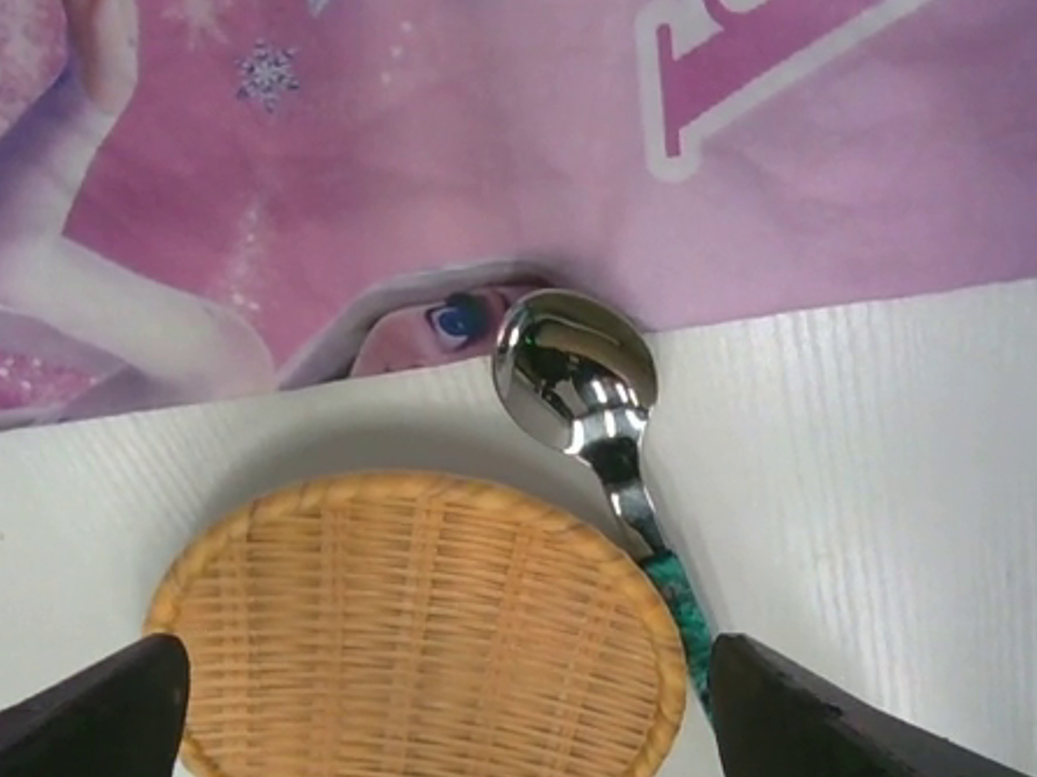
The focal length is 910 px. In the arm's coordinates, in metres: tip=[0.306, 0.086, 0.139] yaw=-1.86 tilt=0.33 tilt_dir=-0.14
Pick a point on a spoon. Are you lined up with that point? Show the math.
Spoon: at (573, 366)
Going straight down, the gripper lands at: (472, 365)
Error right in the image ≈ 0.025 m
Error up in the image ≈ 0.010 m
Image right, in the arm's axes = (cos(yaw), sin(yaw)) = (cos(-1.86), sin(-1.86)) = (-0.285, -0.958)
Image up, in the arm's axes = (-sin(yaw), cos(yaw)) = (0.958, -0.285)
Move = error right * image right + error up * image up = 0.025 * (-0.285, -0.958) + 0.010 * (0.958, -0.285) = (0.002, -0.027) m
New position = tip + move = (0.306, 0.086) + (0.002, -0.027) = (0.308, 0.059) m
Distance to move = sqrt(0.002^2 + (-0.027)^2) = 0.027 m
Lined up (within 0.02 m)? 0.027 >= 0.02, so no
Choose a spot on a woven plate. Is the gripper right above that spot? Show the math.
Woven plate: at (438, 673)
Going straight down, the gripper lands at: (472, 365)
Error right in the image ≈ -0.010 m
Error up in the image ≈ -0.113 m
Image right, in the arm's axes = (cos(yaw), sin(yaw)) = (cos(-1.86), sin(-1.86)) = (-0.285, -0.958)
Image up, in the arm's axes = (-sin(yaw), cos(yaw)) = (0.958, -0.285)
Move = error right * image right + error up * image up = -0.010 * (-0.285, -0.958) + (-0.113) * (0.958, -0.285) = (-0.105, 0.042) m
New position = tip + move = (0.306, 0.086) + (-0.105, 0.042) = (0.201, 0.128) m
Distance to move = sqrt((-0.105)^2 + 0.042^2) = 0.113 m
Lined up (within 0.02 m)? 0.113 >= 0.02, so no
